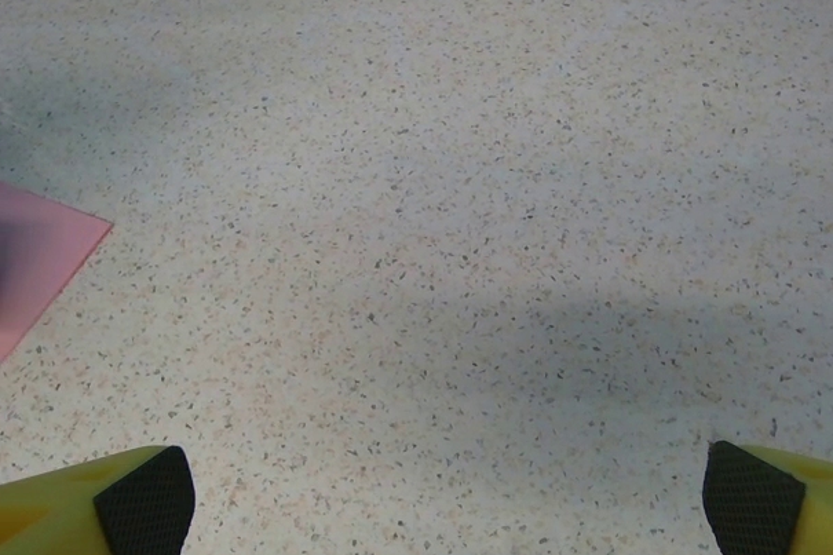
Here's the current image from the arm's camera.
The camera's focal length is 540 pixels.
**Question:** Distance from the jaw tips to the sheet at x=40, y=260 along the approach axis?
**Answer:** It's 22.6 centimetres.

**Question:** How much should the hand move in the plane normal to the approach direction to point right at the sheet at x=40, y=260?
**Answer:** Shift 24.7 centimetres left and 6.5 centimetres down.

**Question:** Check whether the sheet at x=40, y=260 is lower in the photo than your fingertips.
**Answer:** No.

